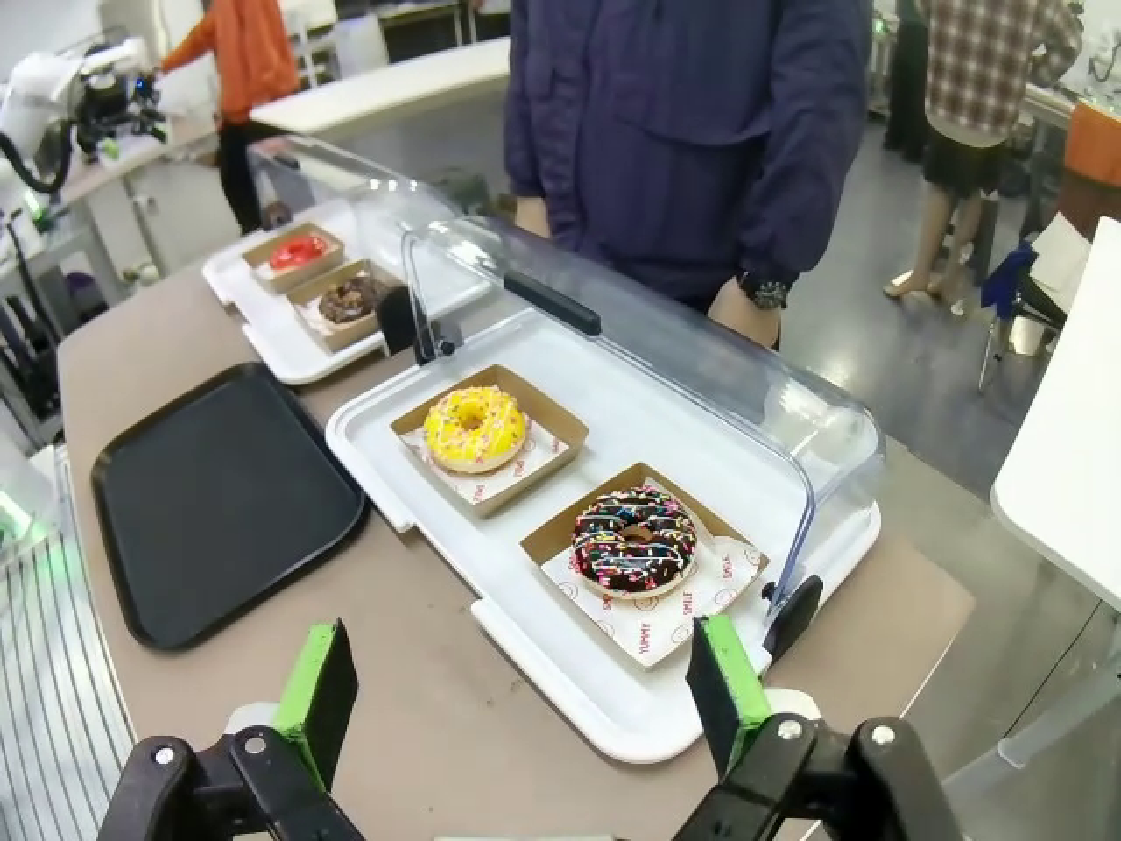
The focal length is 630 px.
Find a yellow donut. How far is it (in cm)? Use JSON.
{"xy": [477, 428], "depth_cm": 55.9}
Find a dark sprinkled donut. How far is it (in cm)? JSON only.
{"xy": [636, 535], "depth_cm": 46.0}
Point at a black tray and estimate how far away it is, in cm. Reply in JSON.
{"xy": [223, 498], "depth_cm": 56.9}
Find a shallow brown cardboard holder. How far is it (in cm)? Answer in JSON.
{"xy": [547, 412], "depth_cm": 59.2}
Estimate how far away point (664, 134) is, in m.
0.646
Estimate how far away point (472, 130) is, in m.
3.301
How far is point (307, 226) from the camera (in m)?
0.945
